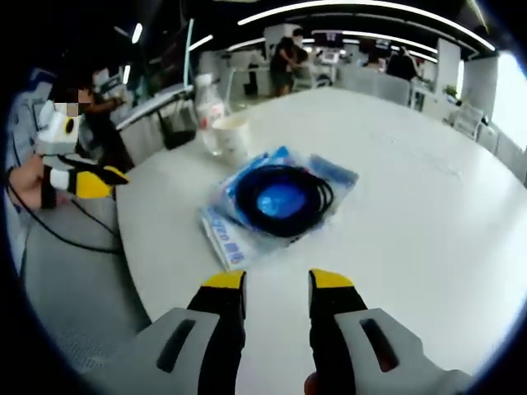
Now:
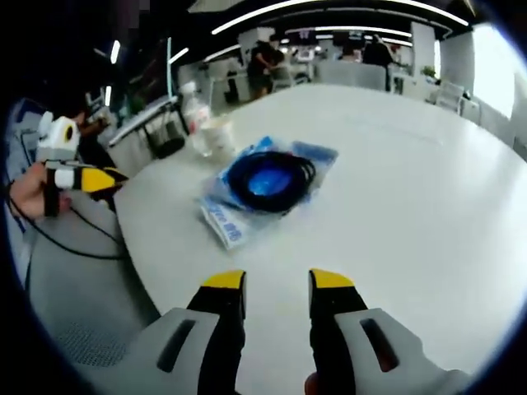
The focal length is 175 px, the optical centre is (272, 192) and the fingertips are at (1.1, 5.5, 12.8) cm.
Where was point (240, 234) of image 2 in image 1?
[242, 256]
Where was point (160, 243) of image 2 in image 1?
[156, 248]
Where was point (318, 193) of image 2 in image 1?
[331, 220]
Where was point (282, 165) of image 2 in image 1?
[297, 182]
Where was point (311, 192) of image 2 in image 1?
[325, 219]
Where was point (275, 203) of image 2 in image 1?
[284, 226]
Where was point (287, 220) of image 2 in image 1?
[296, 245]
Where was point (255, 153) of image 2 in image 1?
[268, 165]
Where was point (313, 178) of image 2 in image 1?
[329, 204]
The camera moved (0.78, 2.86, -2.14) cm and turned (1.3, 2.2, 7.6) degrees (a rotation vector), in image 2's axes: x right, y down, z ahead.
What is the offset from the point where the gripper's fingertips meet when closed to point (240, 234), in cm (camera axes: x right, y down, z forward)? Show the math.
In image 1: (242, 256)
Lens distortion: too large to triangulate
Depth by eye ≈ 19.5 cm
Right of the camera ≈ -3.7 cm
Down from the camera ≈ 4.8 cm
From the fingertips = (right, down, depth) - fingertips = (-3.7, 4.8, 19.5) - (1.1, 5.5, 12.8) = (-4.8, -0.7, 6.7) cm
Between the fingers? no
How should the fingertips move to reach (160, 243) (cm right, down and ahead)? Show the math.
In image 1: (156, 248)
Lens distortion: too large to triangulate
Depth by eye ≈ 21.7 cm
Right of the camera ≈ -16.9 cm
Down from the camera ≈ 7.8 cm
From the fingertips = (right, down, depth) - fingertips = (-16.9, 7.8, 21.7) - (1.1, 5.5, 12.8) = (-18.0, 2.3, 8.9) cm
Between the fingers? no
